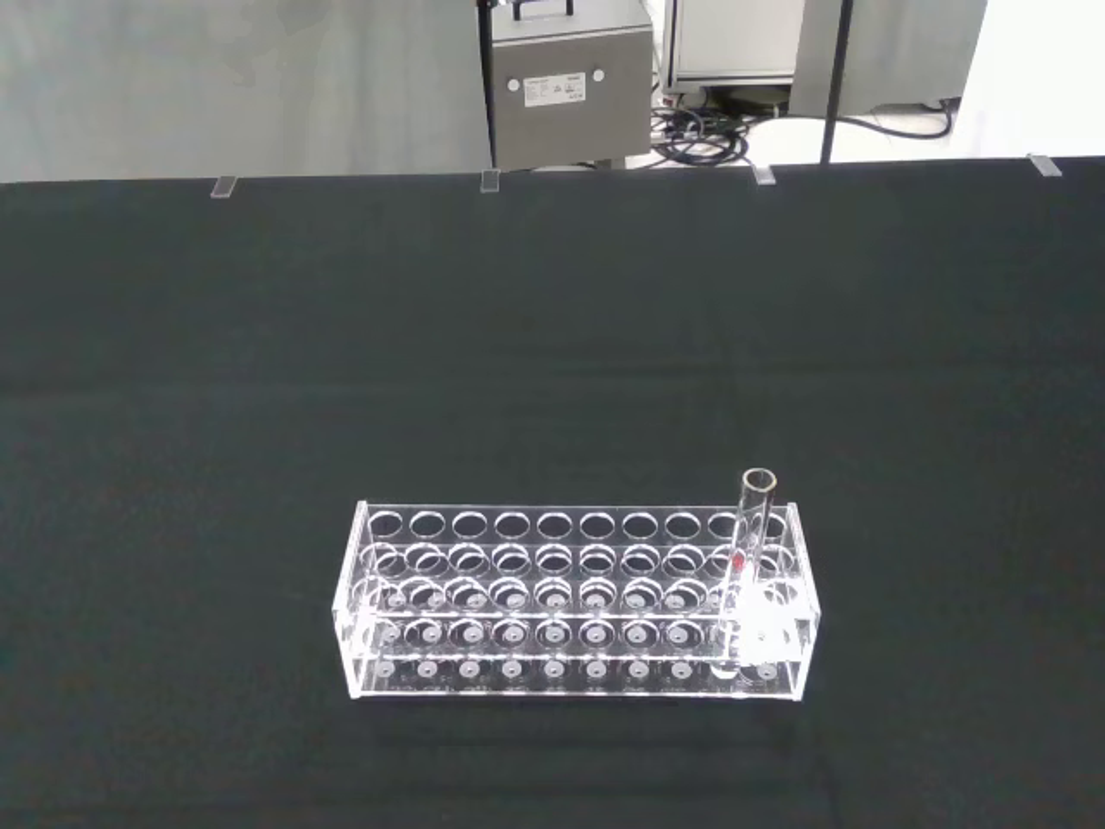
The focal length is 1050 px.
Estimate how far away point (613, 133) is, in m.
2.07
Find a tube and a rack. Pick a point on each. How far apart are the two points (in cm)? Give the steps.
Tube: pixel (751, 558), depth ≈ 53.3 cm
Rack: pixel (574, 605), depth ≈ 56.9 cm
Difference in the image plane ≈ 9.4 cm
Depth difference = 56.9 - 53.3 = 3.6 cm
Distance = √(difference in the image plane² + depth difference²) = √(9.4² + 3.6²) = 10.1 cm
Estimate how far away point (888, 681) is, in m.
0.59
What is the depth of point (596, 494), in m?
0.71
